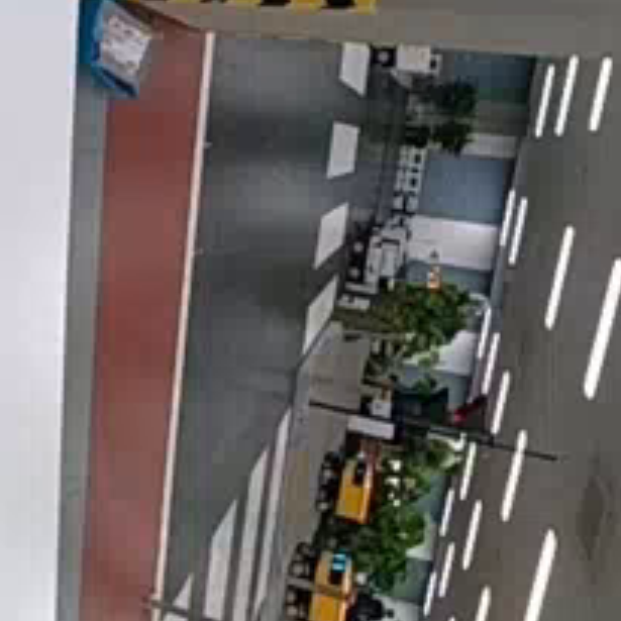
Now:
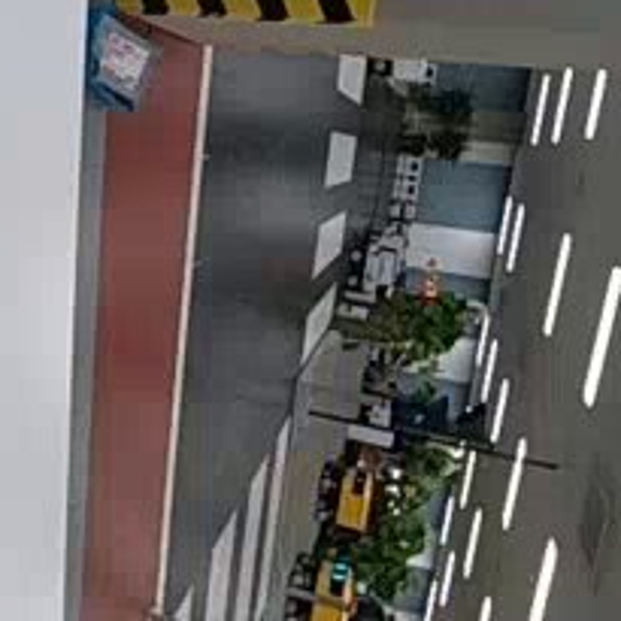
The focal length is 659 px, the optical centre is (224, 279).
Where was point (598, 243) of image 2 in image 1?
[600, 236]
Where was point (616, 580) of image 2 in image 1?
[614, 570]
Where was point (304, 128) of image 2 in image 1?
[305, 116]
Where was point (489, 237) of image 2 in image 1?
[491, 230]
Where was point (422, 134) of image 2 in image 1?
[425, 126]
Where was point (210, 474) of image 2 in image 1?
[210, 463]
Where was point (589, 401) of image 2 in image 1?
[589, 393]
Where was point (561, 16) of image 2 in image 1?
[565, 2]
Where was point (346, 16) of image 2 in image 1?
[348, 1]
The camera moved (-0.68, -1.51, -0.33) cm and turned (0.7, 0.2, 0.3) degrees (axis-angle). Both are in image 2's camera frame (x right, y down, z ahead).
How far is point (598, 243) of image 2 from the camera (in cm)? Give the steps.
Same point in image 1: (600, 236)
Lens distortion: small
Corrected for the turn = (600, 236) rotated by (-0.7, -0.2, -0.3) degrees = (596, 242)
Disparity in x = 596 - 598 = -2 px, too small to triangulate
Depth by eye ≈ 638.6 cm
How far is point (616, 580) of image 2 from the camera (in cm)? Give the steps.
Same point in image 1: (614, 570)
Lens distortion: small
Corrected for the turn = (614, 570) rotated by (-0.7, -0.2, -0.3) degrees = (615, 577)
Disparity in y = 577 - 580 = -3 px, too small to triangulate
Depth by eye ≈ 439.9 cm
